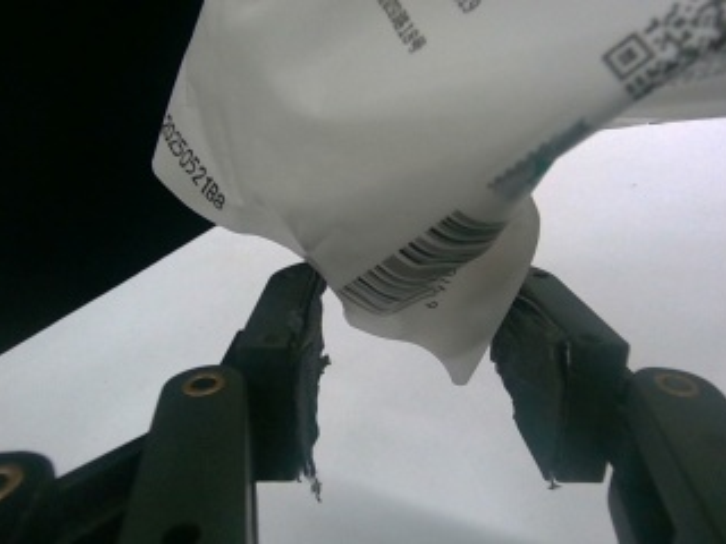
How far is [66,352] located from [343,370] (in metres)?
0.202

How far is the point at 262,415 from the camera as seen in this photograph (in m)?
0.075

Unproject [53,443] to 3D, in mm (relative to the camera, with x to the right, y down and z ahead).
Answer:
(-149, 82, 237)

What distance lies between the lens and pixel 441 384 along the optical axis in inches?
8.03

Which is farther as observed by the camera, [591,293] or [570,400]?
[591,293]

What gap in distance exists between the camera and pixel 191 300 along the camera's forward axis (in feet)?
1.118

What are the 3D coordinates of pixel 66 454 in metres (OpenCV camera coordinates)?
(-0.136, 0.084, 0.226)

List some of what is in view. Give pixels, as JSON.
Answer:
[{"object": "pouch", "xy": [520, 103]}]

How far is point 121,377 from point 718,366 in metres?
0.281

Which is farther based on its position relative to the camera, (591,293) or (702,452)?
(591,293)

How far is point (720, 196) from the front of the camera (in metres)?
0.276

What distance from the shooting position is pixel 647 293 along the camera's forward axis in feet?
0.718

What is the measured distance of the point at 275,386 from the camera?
74mm

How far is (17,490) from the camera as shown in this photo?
54 mm

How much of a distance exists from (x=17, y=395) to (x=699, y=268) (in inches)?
14.53

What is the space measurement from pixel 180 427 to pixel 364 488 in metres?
0.123

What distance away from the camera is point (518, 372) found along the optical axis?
89mm

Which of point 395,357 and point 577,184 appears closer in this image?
point 395,357
